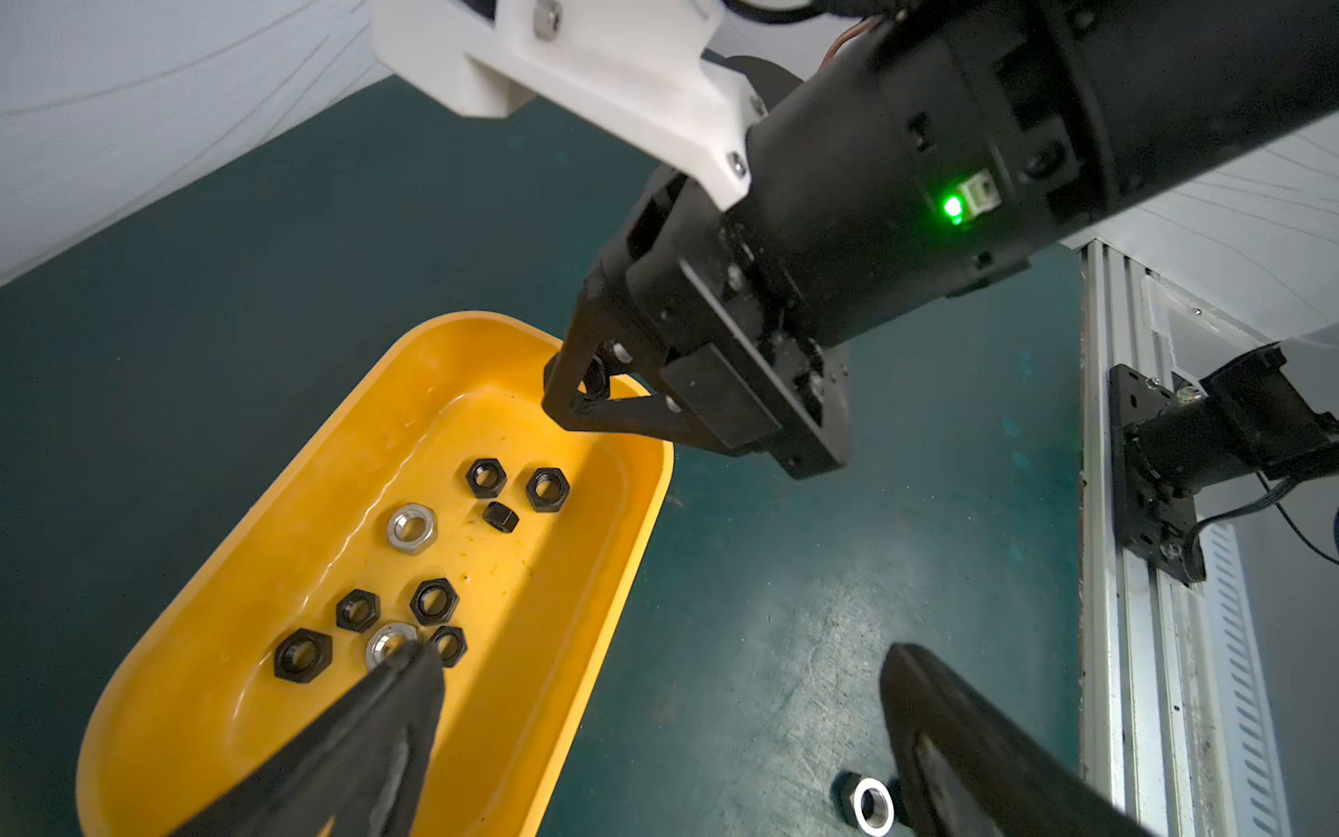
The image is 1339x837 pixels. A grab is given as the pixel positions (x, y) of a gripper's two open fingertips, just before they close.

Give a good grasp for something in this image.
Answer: [[476, 552], [525, 493]]

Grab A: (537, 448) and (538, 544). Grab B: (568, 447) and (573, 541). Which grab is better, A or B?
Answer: A

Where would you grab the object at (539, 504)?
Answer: [[541, 554], [557, 440]]

